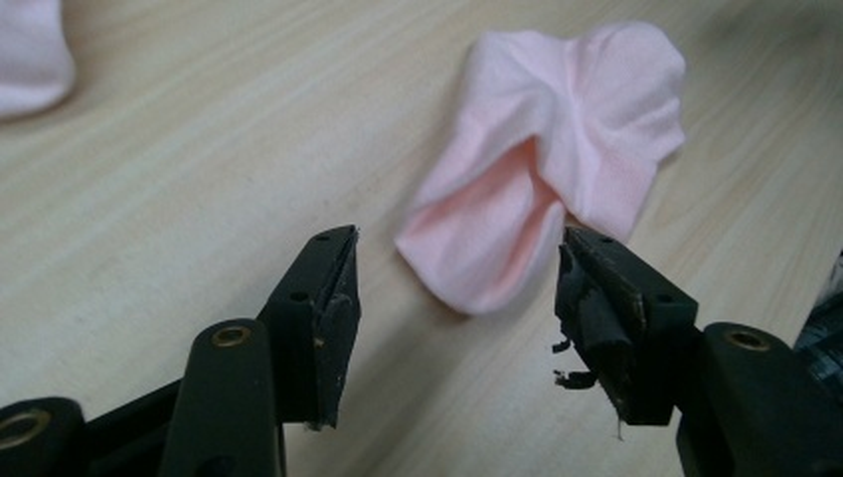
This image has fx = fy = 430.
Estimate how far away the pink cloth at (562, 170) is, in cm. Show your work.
Actual span ~ 7.8 cm
Endpoints: (456, 127), (640, 202)
Apparent span = sqrt((640 - 456)**2 + (202 - 127)**2) = 199 px
Distance = focal length * actual span / apparent span = 430 * 7.8 / 199 = 16.9 cm
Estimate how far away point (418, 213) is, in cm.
14.8
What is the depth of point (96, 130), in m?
0.141
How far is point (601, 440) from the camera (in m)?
0.134
